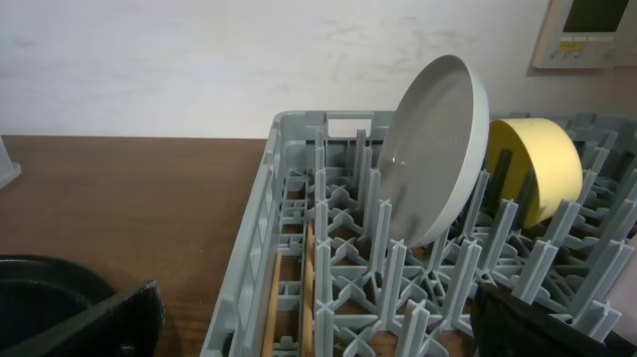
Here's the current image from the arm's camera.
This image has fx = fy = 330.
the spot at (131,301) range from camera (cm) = 7.9
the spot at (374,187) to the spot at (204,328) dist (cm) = 20.0
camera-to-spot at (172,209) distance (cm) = 42.5
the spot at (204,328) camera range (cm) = 27.3
